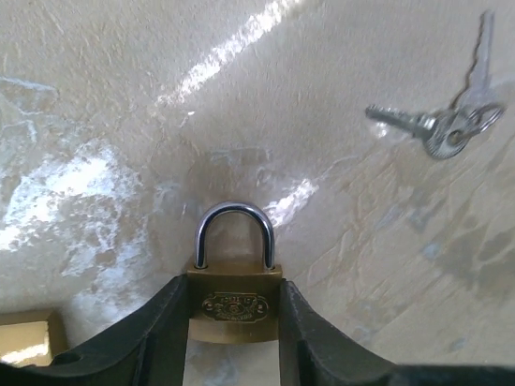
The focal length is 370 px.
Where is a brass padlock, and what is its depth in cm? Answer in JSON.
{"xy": [234, 293], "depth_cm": 14.2}
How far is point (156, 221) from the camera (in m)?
0.144
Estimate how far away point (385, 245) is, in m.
0.160
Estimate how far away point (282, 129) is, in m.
0.141
